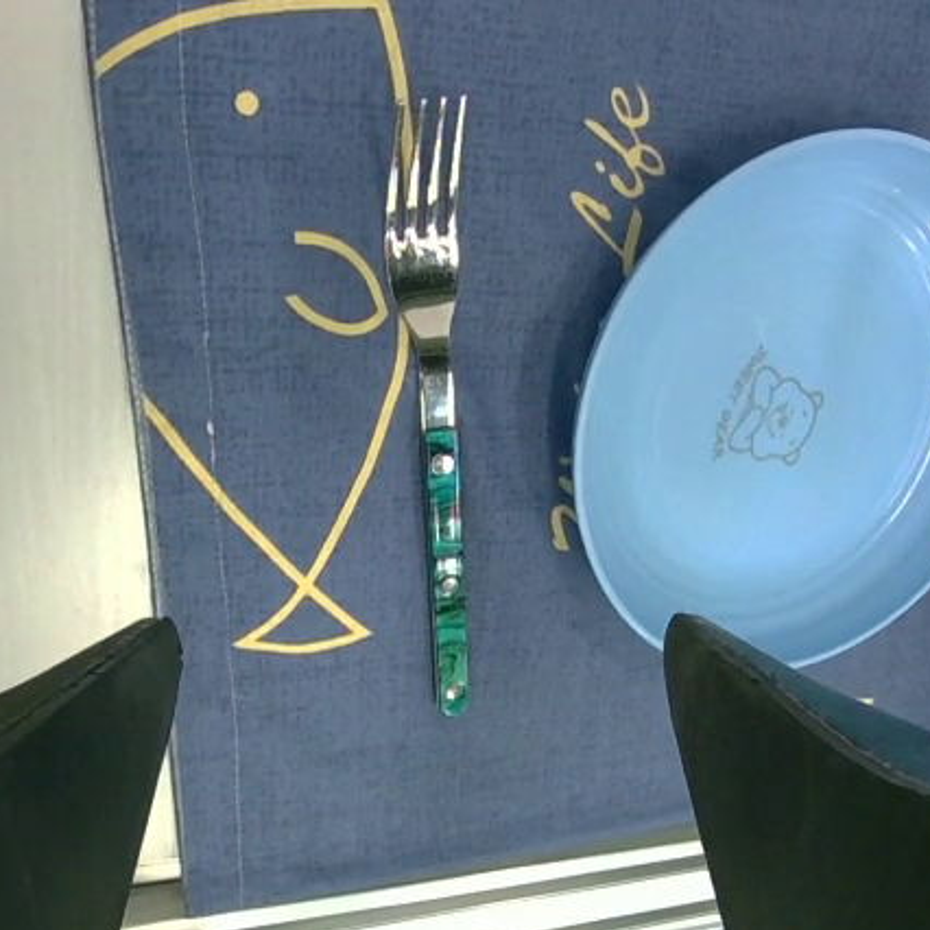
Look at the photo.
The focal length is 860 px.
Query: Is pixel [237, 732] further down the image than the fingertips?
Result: Yes.
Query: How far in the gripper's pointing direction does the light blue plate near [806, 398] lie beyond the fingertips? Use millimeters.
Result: Something like 170 mm.
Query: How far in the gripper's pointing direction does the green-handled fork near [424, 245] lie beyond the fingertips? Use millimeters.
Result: Something like 157 mm.
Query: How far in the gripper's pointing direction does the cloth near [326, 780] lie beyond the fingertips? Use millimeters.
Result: Something like 54 mm.
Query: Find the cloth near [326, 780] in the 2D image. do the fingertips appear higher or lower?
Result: The fingertips are higher in the 2D image.
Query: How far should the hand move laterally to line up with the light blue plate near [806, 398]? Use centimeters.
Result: It comes to 15.0 cm right.
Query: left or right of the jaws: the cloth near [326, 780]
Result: From what I can see, left.
